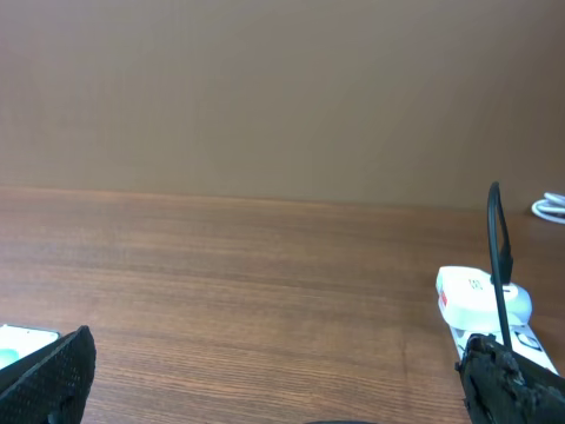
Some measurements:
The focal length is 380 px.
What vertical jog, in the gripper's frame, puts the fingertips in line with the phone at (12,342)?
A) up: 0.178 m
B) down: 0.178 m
B
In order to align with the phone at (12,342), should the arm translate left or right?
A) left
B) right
A
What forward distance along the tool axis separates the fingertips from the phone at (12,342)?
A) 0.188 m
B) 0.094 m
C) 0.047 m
A
